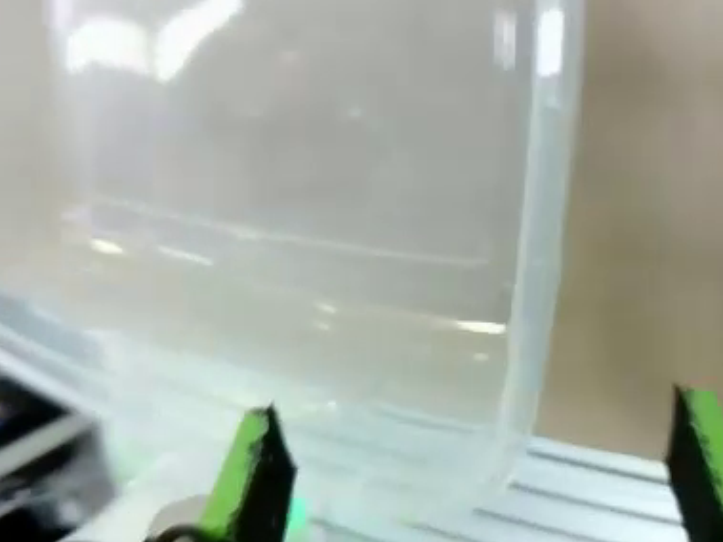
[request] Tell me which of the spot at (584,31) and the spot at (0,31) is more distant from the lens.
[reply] spot at (0,31)
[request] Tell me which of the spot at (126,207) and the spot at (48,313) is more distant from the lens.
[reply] spot at (48,313)
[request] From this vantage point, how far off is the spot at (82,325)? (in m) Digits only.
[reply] 0.408
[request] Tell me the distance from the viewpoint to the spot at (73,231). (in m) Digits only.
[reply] 0.390
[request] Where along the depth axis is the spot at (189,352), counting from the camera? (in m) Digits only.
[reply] 0.361
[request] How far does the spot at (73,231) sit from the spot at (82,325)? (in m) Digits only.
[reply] 0.059
